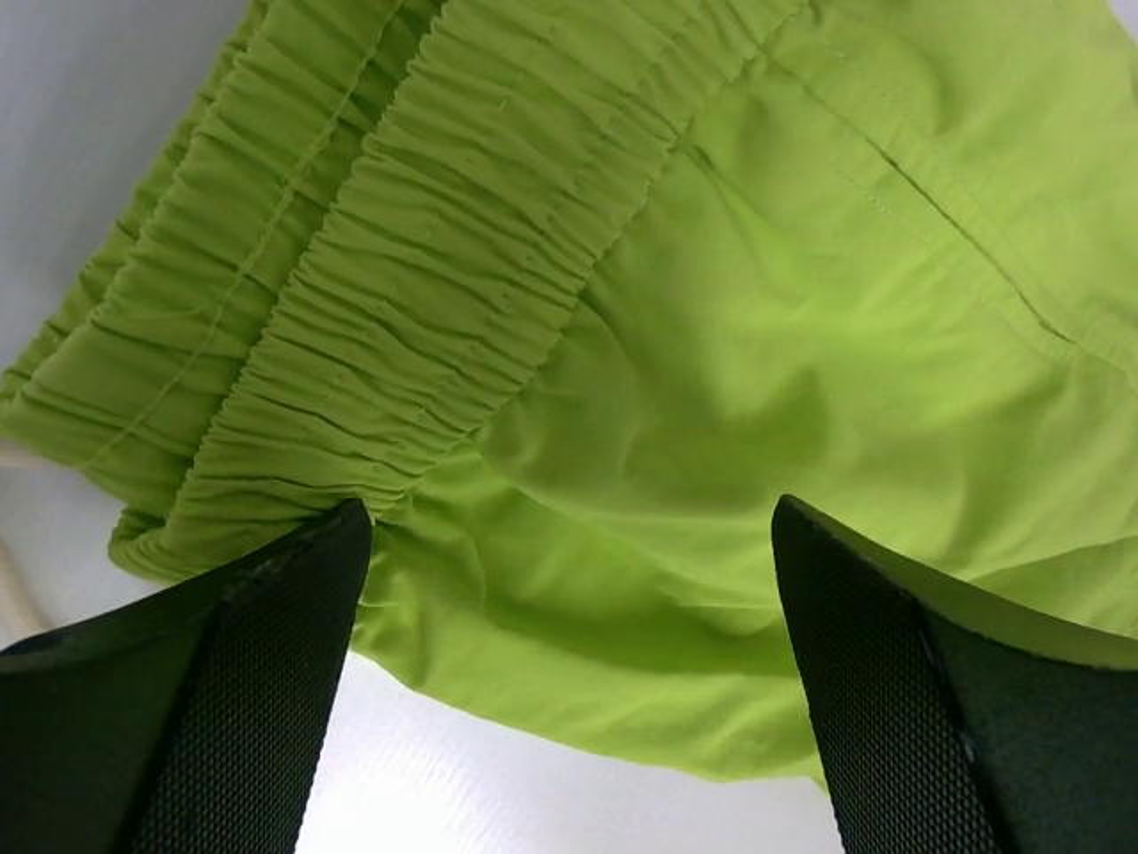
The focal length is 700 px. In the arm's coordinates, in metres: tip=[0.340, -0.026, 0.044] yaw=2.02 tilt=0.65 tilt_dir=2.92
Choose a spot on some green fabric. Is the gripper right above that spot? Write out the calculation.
Green fabric: pixel (552, 404)
Spot straight below the gripper: (537, 496)
Offset right in the picture: about 0.007 m
Offset up in the picture: about 0.020 m
Picture right, in the arm's axes = (cos(yaw), sin(yaw)) = (cos(2.02), sin(2.02)) = (-0.434, 0.901)
Picture up, in the arm's axes = (-sin(yaw), cos(yaw)) = (-0.901, -0.434)
Move = offset right * picture right + offset up * picture up = 0.007 * (-0.434, 0.901) + 0.020 * (-0.901, -0.434) = (-0.021, -0.002) m
Goal = tip + move = (0.340, -0.026) + (-0.021, -0.002) = (0.319, -0.028) m
Length of the move = sqrt((-0.021)^2 + (-0.002)^2) = 0.021 m
Lined up (within 0.02 m)? 0.021 >= 0.02, so no
